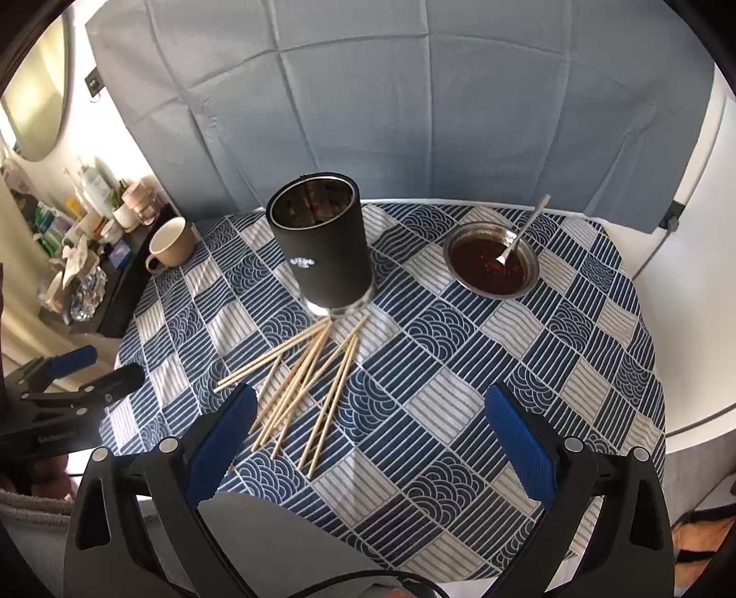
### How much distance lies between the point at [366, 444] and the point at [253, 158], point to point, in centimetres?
49.6 centimetres

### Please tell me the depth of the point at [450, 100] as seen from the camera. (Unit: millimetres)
318 millimetres

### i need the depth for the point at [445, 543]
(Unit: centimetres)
22.7 centimetres

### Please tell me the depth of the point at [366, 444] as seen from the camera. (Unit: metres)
0.305 metres

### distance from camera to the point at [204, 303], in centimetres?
44.2 centimetres

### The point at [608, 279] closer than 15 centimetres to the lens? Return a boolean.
False

